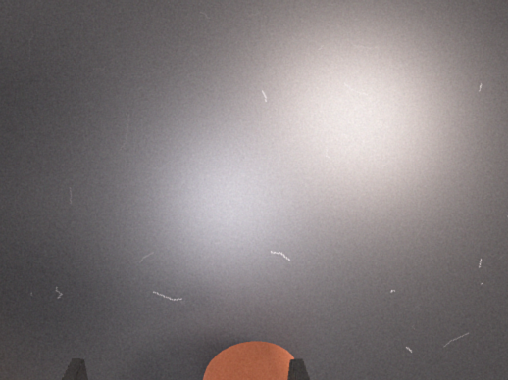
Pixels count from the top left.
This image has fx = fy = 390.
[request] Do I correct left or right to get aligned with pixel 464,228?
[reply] right
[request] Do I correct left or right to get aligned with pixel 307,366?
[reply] right
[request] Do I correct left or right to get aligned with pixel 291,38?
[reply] right
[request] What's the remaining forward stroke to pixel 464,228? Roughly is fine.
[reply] 78 millimeters
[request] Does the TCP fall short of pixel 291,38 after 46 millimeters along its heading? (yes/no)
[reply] yes
